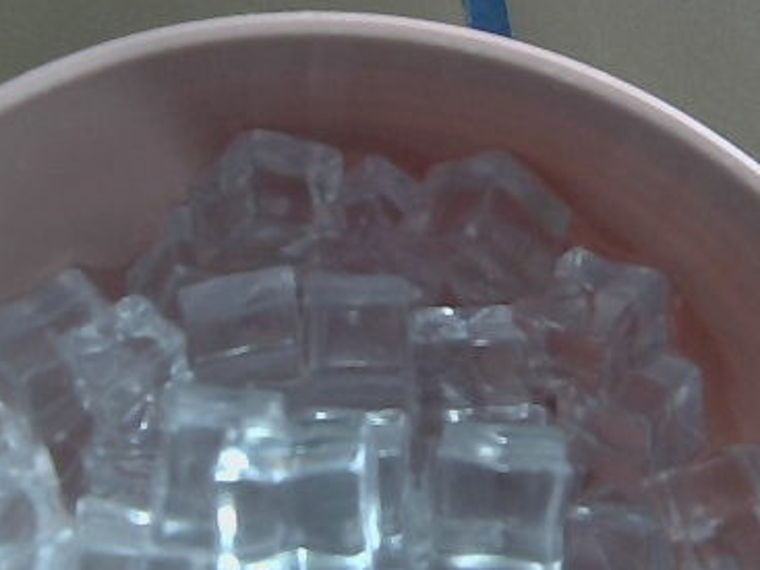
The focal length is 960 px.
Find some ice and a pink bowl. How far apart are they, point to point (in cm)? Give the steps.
Ice: at (239, 316), depth ≈ 18.5 cm
Pink bowl: at (54, 171), depth ≈ 16.4 cm
Gap across the image ≈ 3.9 cm
Depth gap = 18.5 - 16.4 = 2.1 cm
Straight-line distance = √(gap across the image² + depth gap²) = √(3.9² + 2.1²) = 4.4 cm
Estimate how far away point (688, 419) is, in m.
0.191
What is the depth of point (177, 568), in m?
0.167
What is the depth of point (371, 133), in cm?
18.2
